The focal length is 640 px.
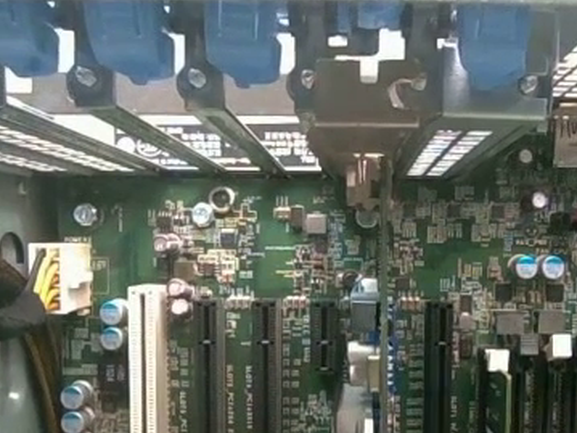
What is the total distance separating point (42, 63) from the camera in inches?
4.72

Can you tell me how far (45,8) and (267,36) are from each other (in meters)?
0.04

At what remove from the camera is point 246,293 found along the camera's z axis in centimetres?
23.0

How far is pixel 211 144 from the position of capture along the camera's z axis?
0.646 feet

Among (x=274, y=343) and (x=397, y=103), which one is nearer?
(x=397, y=103)

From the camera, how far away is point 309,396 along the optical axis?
0.23m

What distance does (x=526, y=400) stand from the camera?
0.21 m

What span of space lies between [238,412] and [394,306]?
0.07 metres

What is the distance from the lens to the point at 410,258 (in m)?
0.22

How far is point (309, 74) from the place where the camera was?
0.12 meters

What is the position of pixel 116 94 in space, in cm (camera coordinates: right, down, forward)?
(-3.2, -2.2, 12.6)

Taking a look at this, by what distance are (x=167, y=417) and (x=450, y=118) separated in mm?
159

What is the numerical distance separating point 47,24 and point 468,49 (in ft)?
0.24

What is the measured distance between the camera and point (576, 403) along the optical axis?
0.21 meters

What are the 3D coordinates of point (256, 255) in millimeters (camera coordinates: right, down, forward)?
(-11, 14, 230)

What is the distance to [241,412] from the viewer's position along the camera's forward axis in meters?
0.23

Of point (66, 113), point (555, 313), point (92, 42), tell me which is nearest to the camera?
point (92, 42)

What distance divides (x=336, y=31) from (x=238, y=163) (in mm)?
104

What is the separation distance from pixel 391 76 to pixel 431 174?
9.5 centimetres

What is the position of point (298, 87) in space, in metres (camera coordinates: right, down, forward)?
(0.002, -0.023, 0.121)

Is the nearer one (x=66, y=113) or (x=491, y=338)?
(x=66, y=113)

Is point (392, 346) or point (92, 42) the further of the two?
point (392, 346)

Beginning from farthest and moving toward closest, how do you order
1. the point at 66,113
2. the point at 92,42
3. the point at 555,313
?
the point at 555,313 → the point at 66,113 → the point at 92,42
